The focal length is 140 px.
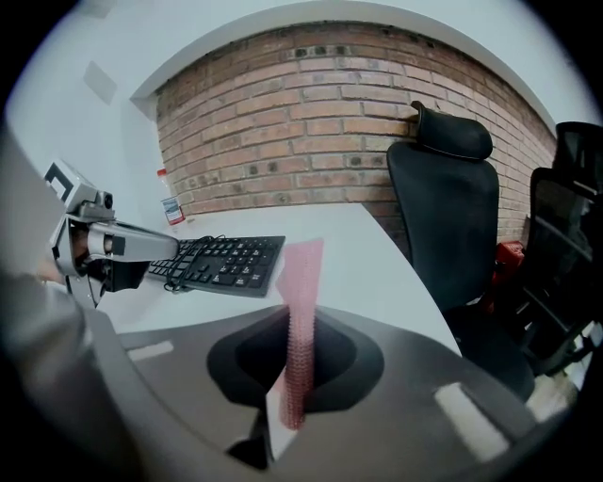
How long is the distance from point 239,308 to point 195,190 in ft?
2.12

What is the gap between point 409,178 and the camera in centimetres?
29.1

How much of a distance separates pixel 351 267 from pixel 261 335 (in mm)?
168

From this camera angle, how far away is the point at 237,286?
6.25 inches

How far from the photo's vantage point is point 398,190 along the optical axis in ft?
0.99

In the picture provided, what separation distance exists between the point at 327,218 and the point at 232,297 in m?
0.29

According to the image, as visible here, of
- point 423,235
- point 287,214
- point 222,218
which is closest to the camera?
point 423,235

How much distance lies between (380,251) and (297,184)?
377mm

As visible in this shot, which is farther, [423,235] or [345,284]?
[423,235]

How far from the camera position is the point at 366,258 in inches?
8.44

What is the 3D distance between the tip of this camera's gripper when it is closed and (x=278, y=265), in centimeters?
10.6

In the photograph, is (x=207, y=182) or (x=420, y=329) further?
(x=207, y=182)

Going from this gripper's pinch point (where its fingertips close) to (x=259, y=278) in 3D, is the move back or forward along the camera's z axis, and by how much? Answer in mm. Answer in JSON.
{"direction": "forward", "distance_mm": 61}

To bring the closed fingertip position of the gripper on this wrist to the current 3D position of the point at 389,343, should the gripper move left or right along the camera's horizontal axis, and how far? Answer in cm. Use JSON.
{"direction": "right", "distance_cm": 4.4}

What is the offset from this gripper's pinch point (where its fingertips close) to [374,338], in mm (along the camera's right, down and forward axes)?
(39, -7, -55)

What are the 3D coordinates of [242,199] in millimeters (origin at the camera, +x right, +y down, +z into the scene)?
(-247, -149, 545)

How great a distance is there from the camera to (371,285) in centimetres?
16.6

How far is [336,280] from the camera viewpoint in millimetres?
183

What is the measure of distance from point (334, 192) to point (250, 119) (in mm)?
404

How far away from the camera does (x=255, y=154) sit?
46.1 centimetres

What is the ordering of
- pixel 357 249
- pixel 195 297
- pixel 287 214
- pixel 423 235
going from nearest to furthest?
pixel 195 297
pixel 357 249
pixel 423 235
pixel 287 214

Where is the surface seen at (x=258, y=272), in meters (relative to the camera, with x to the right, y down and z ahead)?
(-0.057, 0.048, 0.176)

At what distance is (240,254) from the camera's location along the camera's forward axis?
0.21m

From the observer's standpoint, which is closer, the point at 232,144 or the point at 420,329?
the point at 420,329

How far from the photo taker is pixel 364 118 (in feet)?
1.19

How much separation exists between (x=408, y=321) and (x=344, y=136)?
1.661 feet

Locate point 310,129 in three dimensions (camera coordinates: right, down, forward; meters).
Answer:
(0.024, -0.350, 0.405)
